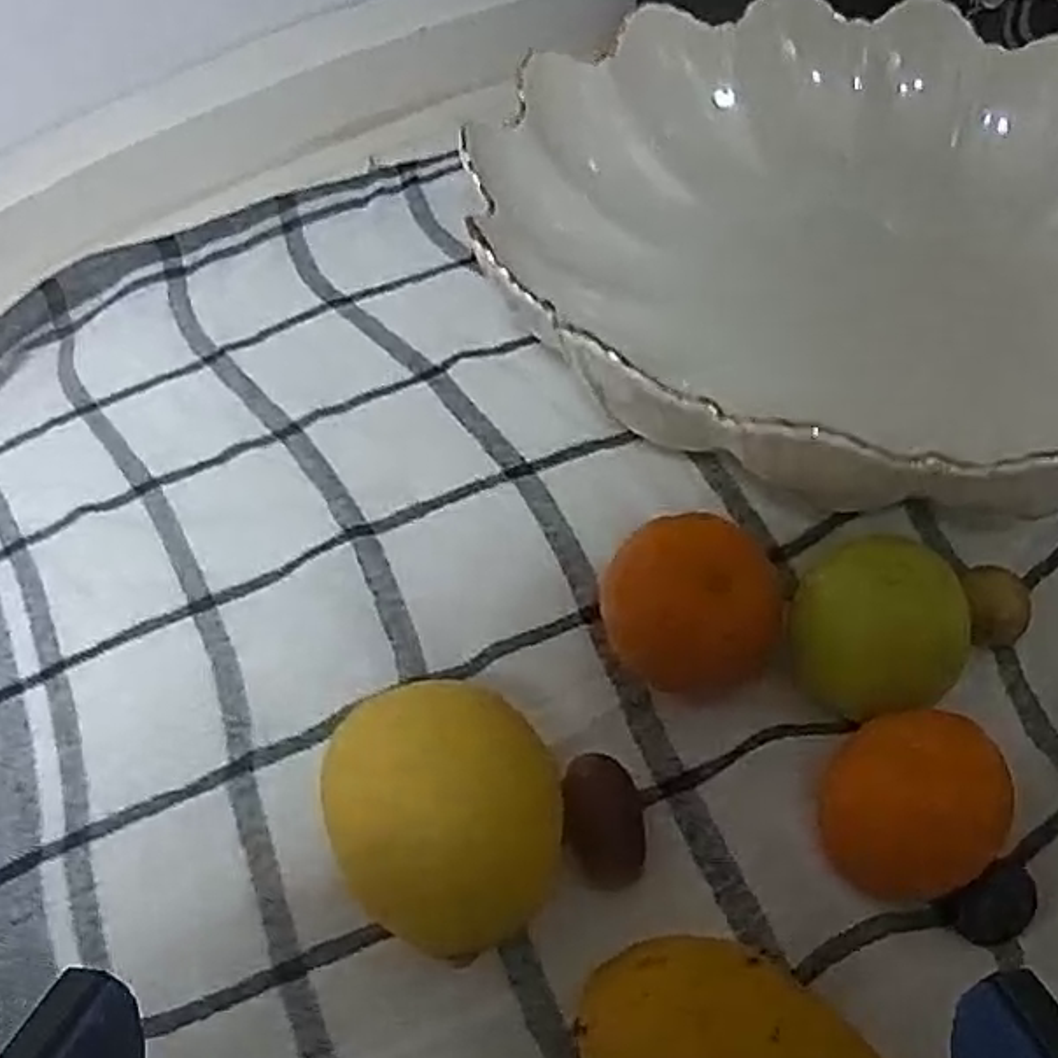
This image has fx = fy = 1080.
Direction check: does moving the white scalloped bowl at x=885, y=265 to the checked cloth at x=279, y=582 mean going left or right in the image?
left

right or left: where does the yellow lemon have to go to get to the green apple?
right

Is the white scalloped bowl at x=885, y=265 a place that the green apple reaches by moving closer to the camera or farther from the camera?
farther

